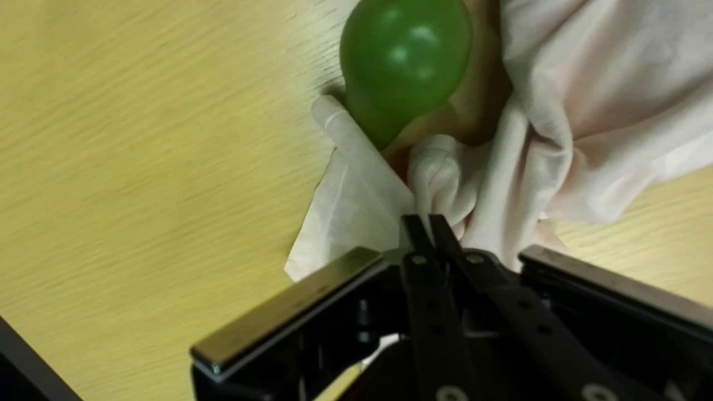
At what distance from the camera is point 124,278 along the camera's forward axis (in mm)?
340

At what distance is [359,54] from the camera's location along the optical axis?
179 mm

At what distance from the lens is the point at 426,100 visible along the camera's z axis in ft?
0.612

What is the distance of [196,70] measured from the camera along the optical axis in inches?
10.26

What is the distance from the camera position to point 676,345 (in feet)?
0.305

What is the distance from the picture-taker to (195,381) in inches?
3.23

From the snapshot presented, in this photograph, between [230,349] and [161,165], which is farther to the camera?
[161,165]

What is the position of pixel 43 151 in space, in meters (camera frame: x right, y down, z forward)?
(-0.227, -0.036, 0.297)

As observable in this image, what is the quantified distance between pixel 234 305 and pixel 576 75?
0.959 ft

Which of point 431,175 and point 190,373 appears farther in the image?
point 431,175

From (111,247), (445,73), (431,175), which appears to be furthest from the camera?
(111,247)

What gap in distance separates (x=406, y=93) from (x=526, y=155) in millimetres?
77

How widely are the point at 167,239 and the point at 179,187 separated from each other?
0.158ft

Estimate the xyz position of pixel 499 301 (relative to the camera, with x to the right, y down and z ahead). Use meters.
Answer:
(0.034, 0.024, 0.099)

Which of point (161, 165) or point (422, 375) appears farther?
point (161, 165)

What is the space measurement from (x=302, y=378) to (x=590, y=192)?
182mm

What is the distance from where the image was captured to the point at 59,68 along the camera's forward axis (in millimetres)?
269

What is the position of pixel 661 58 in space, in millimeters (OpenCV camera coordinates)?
(143, -67, 192)

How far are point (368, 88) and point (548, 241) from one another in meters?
0.154

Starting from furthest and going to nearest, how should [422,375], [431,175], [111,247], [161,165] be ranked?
[111,247], [161,165], [431,175], [422,375]

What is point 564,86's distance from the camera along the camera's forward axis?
8.08 inches

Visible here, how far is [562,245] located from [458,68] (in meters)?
0.149

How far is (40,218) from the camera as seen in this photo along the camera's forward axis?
323mm
